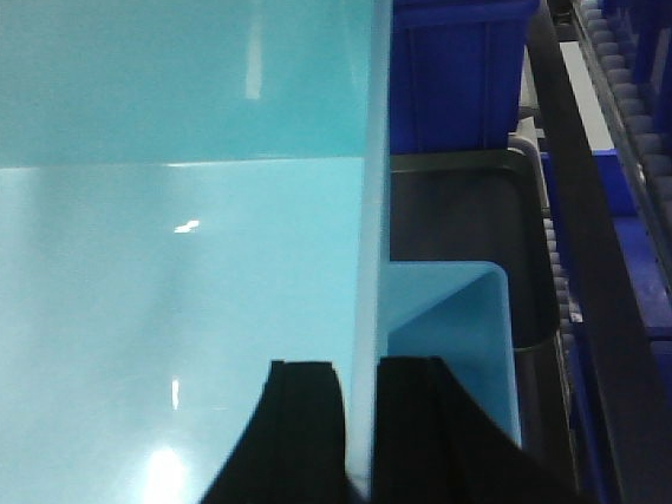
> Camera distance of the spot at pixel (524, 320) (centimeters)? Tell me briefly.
The spot at pixel (524, 320) has a depth from the camera of 45.9cm.
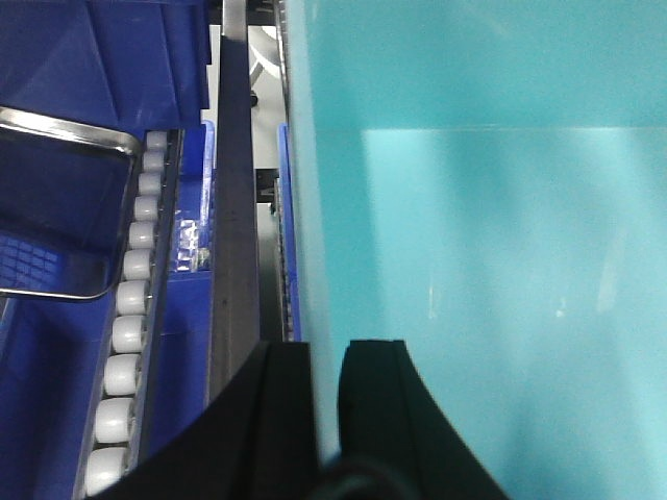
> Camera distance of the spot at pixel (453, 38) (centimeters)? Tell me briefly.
The spot at pixel (453, 38) has a depth from the camera of 26.6cm.
